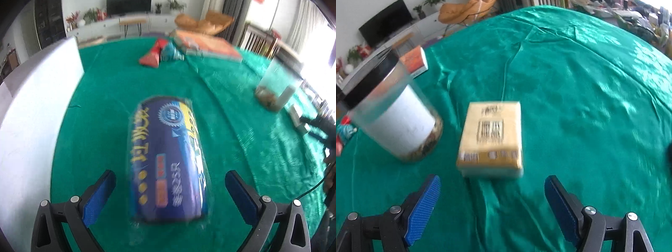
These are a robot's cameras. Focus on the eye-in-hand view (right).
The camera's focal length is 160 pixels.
To grasp the yellow tissue pack at x=491, y=139, the gripper must open about 53 mm.
As the crow flies, the yellow tissue pack at x=491, y=139 to the black lid at x=372, y=78 is 118 mm.
In this image, the depth of the black lid at x=372, y=78 is roughly 106 mm.
As far as I can tell, the yellow tissue pack at x=491, y=139 is 137 mm from the camera.
